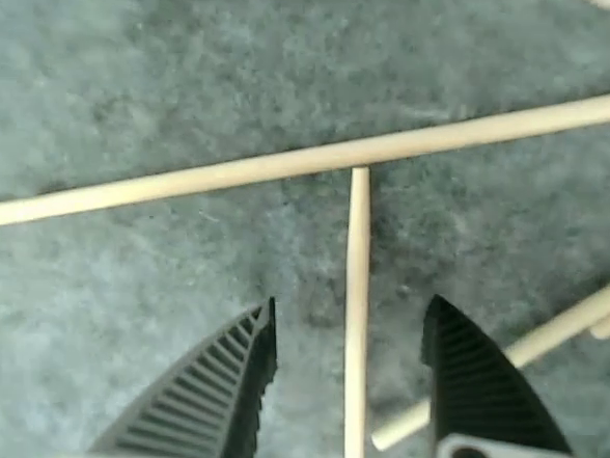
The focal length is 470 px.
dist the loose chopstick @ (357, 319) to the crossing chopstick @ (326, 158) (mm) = 43
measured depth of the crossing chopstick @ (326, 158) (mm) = 116
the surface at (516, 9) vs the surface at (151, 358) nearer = surface at (516, 9)
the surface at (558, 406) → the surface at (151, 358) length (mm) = 118
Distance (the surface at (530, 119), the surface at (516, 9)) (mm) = 25
